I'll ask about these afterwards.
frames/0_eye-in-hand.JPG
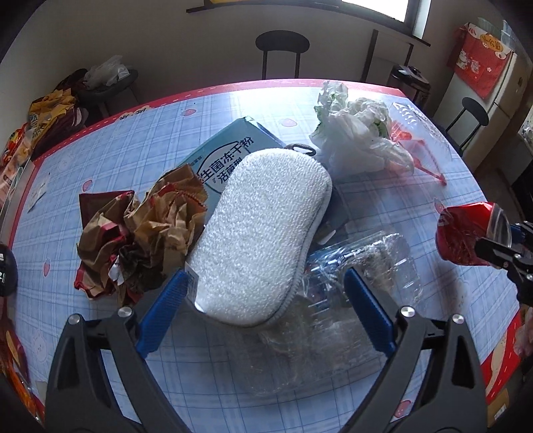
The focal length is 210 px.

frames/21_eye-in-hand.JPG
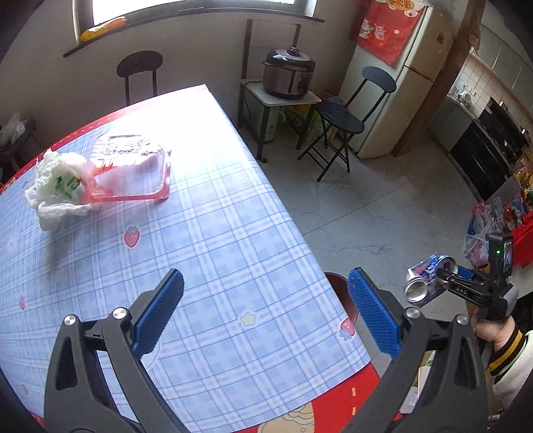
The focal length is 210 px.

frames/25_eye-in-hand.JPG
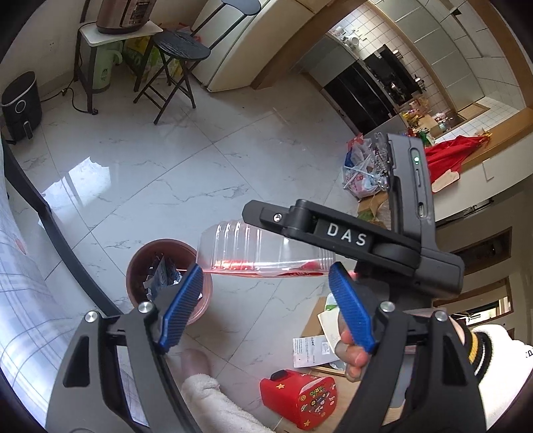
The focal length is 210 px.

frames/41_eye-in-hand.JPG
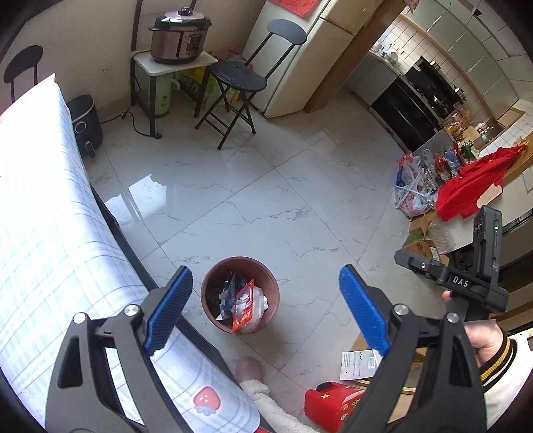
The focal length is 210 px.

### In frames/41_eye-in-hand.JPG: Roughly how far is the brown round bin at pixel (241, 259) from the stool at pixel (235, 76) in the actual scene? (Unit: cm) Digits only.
83.1

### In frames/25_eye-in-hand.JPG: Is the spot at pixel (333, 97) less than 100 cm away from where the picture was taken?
no

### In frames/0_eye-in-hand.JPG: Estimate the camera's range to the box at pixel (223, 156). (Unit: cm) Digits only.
20.6

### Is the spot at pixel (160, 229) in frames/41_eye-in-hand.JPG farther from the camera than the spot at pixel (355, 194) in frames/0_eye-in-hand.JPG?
yes

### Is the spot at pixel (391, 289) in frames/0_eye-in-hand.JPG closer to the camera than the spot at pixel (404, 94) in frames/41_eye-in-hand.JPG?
yes

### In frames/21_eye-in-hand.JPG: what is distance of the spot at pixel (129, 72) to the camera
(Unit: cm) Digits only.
63.2

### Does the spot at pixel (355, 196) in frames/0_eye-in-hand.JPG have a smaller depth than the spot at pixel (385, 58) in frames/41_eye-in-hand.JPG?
yes

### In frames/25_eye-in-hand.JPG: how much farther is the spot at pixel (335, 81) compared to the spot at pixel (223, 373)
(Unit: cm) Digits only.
163.4

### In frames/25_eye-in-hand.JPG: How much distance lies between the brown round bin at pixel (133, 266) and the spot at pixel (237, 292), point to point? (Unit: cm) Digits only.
53.0

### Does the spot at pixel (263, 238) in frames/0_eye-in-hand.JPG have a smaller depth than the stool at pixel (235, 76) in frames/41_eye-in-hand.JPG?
yes

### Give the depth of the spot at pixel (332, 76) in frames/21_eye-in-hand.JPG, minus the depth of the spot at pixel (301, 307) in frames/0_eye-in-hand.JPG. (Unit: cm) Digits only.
123.0

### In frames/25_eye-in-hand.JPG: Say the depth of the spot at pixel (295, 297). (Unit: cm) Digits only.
107.0

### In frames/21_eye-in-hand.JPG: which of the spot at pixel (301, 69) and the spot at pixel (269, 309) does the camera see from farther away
spot at pixel (301, 69)

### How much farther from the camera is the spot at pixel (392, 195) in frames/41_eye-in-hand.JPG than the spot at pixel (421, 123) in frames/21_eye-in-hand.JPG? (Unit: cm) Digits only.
38.9

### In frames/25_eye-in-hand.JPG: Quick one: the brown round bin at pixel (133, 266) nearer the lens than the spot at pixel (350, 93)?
yes

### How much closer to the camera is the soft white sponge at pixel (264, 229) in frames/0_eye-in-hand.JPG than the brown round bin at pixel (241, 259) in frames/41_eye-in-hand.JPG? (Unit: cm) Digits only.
51.7

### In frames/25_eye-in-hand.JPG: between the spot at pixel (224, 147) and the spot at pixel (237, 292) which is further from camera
spot at pixel (224, 147)

